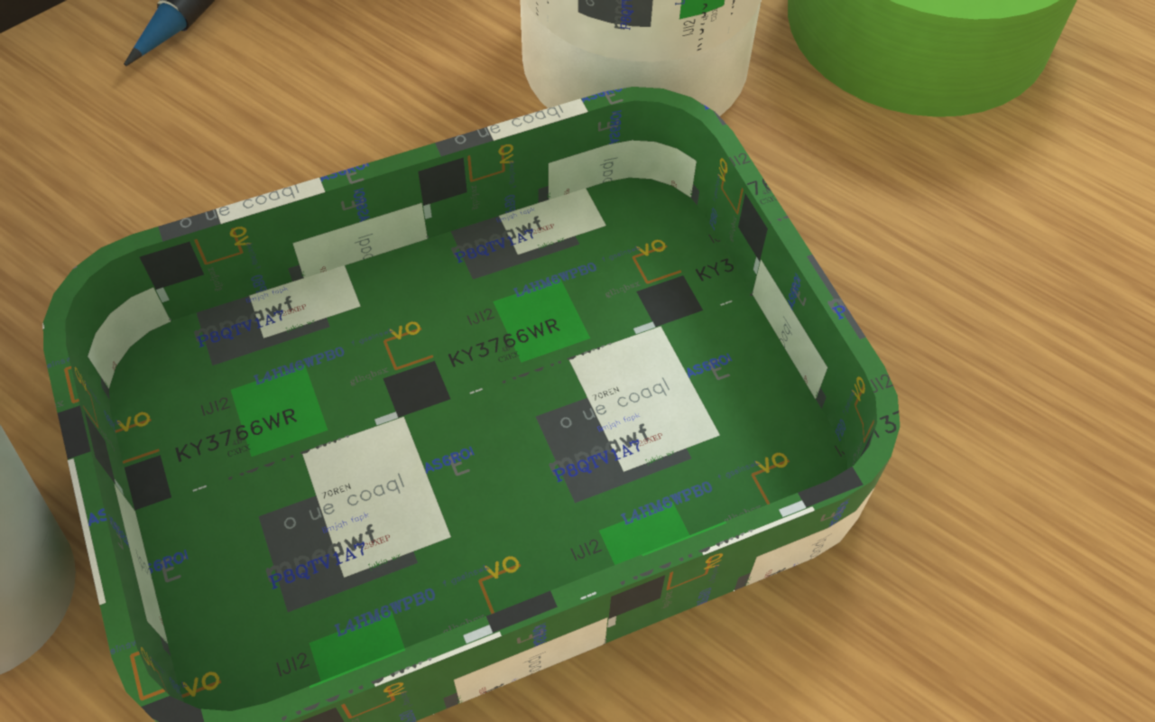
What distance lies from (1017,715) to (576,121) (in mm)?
224

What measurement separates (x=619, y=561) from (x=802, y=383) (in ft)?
0.282

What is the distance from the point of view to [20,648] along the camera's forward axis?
1.068 feet

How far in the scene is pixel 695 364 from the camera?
38.3cm

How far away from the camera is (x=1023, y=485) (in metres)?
0.365

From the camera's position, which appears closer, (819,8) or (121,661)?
(121,661)

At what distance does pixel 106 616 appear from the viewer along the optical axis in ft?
0.973

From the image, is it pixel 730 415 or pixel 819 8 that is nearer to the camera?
pixel 730 415

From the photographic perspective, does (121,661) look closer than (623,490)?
Yes

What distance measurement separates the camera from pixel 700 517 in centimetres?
35.5

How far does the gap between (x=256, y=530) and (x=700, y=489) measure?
0.134m

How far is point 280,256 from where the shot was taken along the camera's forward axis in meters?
0.385

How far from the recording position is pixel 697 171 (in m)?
0.405

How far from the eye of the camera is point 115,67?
0.452 m

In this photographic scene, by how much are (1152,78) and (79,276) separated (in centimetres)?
39.4

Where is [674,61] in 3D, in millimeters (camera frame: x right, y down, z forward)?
(33, -102, 404)

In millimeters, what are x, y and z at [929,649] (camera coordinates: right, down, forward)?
(101, 83, 338)
